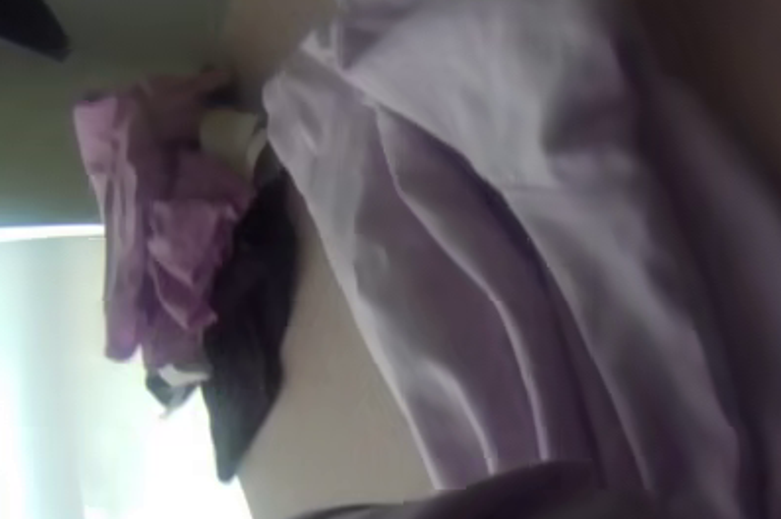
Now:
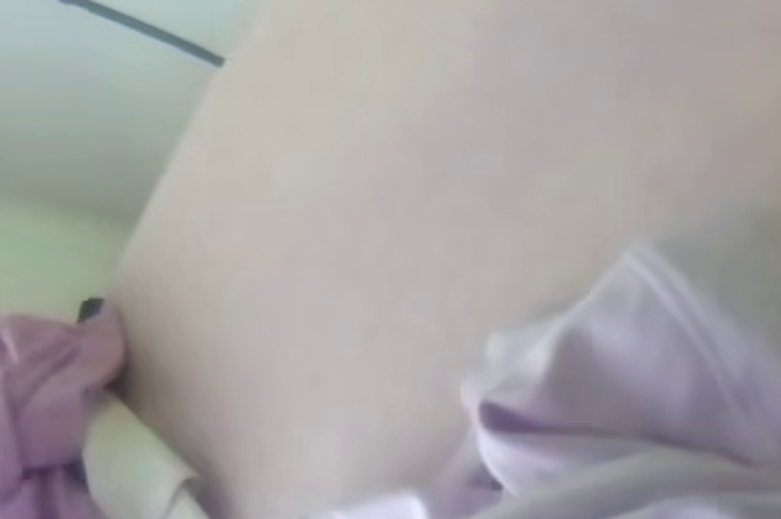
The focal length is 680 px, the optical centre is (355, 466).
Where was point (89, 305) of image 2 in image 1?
[206, 68]
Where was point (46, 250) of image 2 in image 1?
hidden
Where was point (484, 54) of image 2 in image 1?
out of view
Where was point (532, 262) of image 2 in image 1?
out of view
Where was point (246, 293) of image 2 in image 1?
[291, 5]
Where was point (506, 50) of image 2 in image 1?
out of view
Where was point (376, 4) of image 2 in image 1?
out of view
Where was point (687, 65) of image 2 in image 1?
out of view
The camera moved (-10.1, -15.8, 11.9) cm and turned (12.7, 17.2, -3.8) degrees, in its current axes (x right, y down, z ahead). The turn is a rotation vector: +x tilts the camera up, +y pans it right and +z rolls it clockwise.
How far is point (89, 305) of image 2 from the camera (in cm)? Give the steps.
In image 1: (206, 68)
Lens distortion: too large to triangulate
Estimated depth ≈ 45.2 cm
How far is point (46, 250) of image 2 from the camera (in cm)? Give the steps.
In image 1: hidden, so can't triangulate
Estimated depth ≈ 136.7 cm
